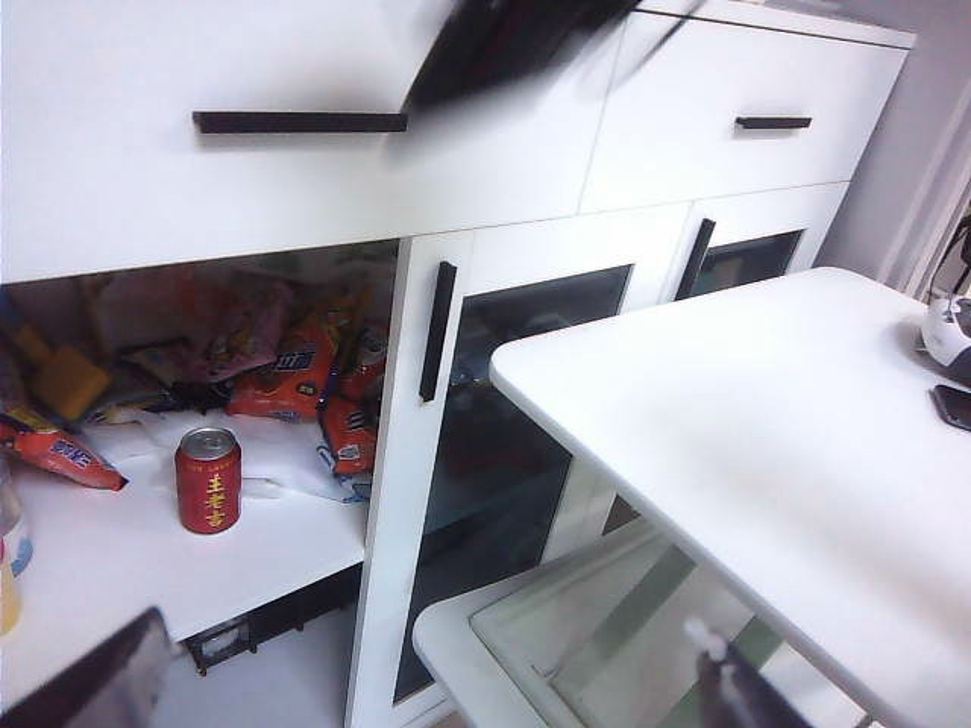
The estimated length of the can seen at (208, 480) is 12.1 cm.
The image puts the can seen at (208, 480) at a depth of 73.8 cm.
